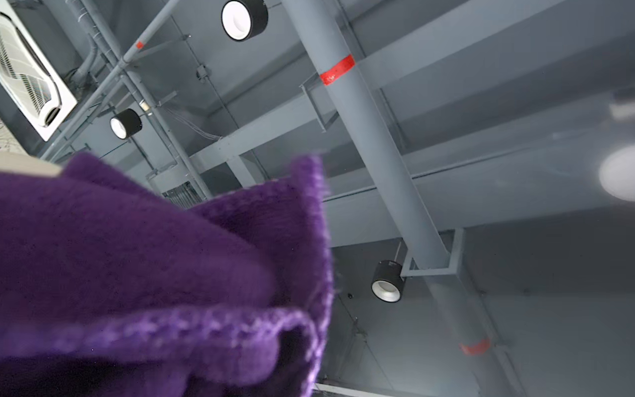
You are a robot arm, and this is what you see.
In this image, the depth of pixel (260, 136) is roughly 2237 mm.
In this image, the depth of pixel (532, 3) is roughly 1396 mm.
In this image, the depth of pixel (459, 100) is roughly 2198 mm.
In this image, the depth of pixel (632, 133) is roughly 1506 mm.
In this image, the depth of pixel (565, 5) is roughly 1759 mm.
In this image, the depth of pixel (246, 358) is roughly 73 mm.
